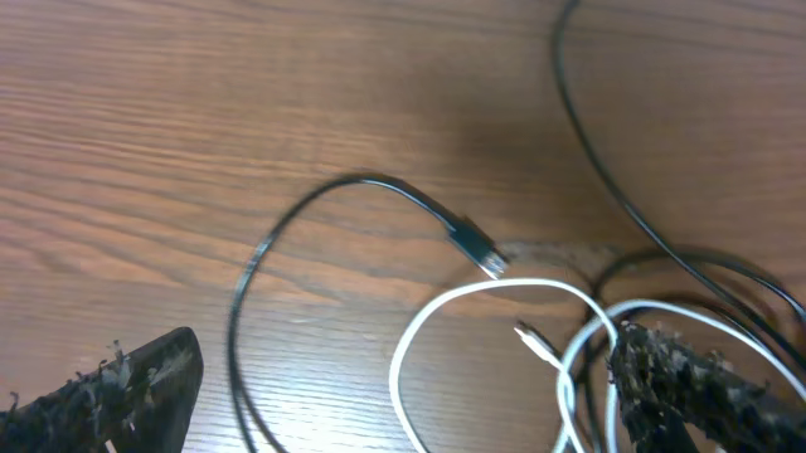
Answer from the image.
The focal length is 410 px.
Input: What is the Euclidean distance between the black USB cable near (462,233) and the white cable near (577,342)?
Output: 9.5cm
